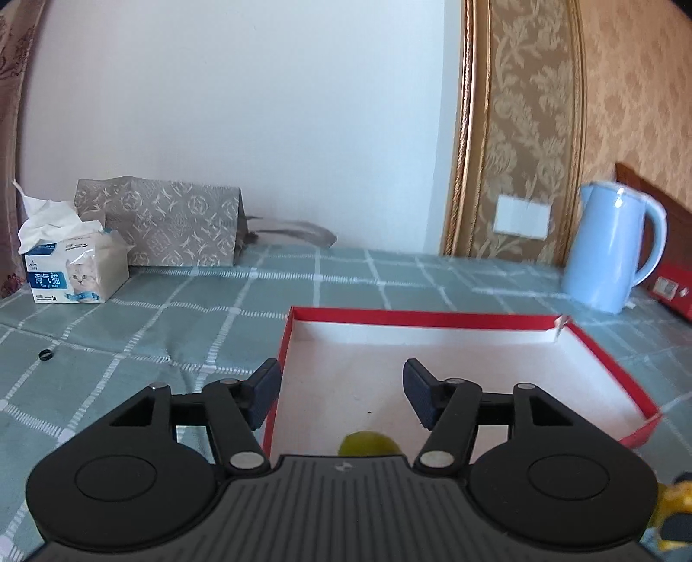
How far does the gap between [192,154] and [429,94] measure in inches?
22.89

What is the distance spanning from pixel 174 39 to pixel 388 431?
894mm

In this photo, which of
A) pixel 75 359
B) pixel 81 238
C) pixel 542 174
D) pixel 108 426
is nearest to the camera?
pixel 108 426

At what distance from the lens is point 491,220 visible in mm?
695

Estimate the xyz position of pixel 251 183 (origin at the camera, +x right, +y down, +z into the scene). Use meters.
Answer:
(-0.212, -0.242, 0.702)

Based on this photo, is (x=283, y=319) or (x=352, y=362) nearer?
(x=352, y=362)

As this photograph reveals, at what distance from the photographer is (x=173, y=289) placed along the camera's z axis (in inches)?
14.76

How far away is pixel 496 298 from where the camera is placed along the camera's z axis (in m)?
0.453

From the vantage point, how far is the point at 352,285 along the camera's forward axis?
44.9 cm

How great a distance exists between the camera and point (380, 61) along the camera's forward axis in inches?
24.36

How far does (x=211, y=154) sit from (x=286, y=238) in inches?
12.11

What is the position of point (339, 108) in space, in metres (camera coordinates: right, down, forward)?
(-0.008, -0.409, 0.657)

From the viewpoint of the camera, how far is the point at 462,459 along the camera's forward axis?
0.198ft

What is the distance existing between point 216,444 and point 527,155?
83.1cm

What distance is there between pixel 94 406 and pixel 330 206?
0.648 m

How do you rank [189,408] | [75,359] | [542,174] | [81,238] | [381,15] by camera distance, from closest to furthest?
[189,408], [75,359], [81,238], [381,15], [542,174]

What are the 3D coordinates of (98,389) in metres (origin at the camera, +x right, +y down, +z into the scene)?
(-0.195, 0.081, 0.195)

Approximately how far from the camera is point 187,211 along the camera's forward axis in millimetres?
426

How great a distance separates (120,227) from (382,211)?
56.8cm

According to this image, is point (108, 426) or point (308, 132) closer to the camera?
point (108, 426)

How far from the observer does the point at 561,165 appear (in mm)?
657

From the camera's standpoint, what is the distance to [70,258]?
283 mm

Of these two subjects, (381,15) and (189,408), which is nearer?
(189,408)
